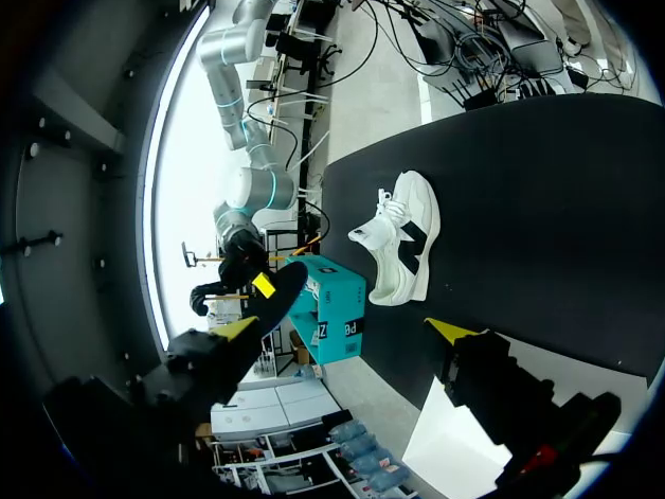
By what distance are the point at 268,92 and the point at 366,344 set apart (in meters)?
3.694

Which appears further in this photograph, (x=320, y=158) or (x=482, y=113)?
(x=320, y=158)

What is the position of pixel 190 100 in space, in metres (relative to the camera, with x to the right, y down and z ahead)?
(-2.296, -2.345, 2.403)

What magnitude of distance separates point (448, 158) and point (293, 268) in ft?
1.196

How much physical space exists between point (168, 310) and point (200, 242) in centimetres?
131.5

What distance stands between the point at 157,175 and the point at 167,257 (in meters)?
1.270

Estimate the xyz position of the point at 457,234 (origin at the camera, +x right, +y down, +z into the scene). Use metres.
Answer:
(0.238, -0.027, 0.376)

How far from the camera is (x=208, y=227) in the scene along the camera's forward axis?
2951 mm

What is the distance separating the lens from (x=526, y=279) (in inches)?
9.72

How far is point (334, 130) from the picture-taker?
8.407 ft

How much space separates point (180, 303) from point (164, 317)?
17.00 inches

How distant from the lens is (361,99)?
1.957 metres

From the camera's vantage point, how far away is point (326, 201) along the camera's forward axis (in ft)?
3.062

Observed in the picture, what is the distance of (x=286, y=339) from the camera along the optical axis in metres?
3.659

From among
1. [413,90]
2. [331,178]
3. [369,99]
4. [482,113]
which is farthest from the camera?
[369,99]

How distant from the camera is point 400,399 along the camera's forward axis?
156.7 centimetres

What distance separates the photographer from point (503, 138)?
258 millimetres

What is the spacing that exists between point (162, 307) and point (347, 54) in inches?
182.45

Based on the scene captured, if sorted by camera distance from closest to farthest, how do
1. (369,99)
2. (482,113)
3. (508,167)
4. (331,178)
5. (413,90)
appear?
(508,167), (482,113), (331,178), (413,90), (369,99)

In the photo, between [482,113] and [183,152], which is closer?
[482,113]

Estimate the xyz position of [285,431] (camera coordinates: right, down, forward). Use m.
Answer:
(-0.634, 2.385, 2.146)

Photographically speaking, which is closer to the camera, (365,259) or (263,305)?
(263,305)

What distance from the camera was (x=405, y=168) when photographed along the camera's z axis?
1.634 ft
